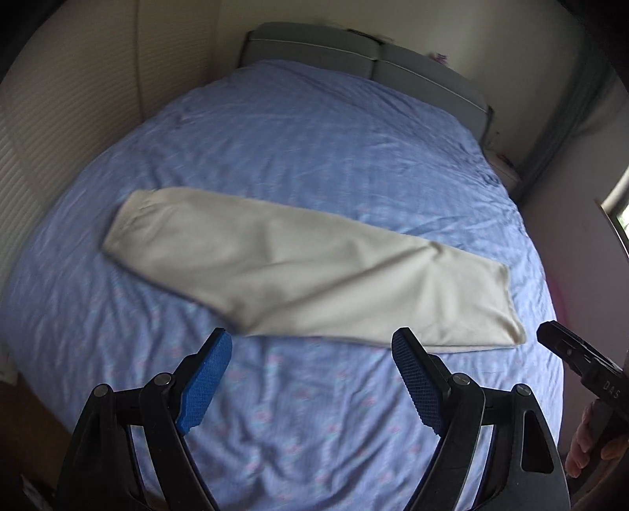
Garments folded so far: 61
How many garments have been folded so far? 61 garments
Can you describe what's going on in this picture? A pair of cream pants, folded lengthwise, lies across a bed with a blue patterned cover and a grey headboard. Two black gripper fingers with blue pads reach in from the bottom, and a hand holding a black device shows at the right edge.
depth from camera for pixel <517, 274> 55.2 centimeters.
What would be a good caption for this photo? A gripper reaches toward folded trousers laid out on a bed.
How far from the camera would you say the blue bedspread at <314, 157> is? 60.7 centimeters.
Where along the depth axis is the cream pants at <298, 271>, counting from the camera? 40.5 centimeters.
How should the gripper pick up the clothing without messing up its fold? Pinch all the layers together and lift gently.
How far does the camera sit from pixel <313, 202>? 50.8 centimeters.
